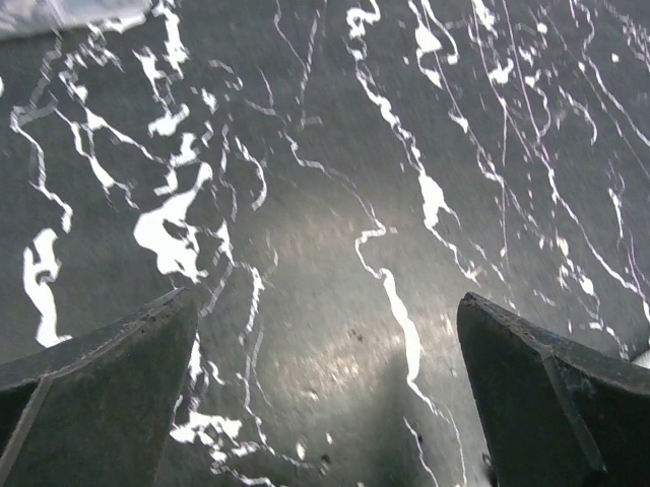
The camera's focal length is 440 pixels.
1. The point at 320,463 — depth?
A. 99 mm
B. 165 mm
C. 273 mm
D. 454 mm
B
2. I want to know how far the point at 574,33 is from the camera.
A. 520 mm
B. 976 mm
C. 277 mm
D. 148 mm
C
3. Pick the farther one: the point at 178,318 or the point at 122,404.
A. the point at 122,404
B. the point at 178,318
B
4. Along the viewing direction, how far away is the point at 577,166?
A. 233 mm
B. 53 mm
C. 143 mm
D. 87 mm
A
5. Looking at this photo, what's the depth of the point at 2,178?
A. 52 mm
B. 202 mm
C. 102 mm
B
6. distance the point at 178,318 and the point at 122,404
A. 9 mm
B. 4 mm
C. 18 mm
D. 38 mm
D
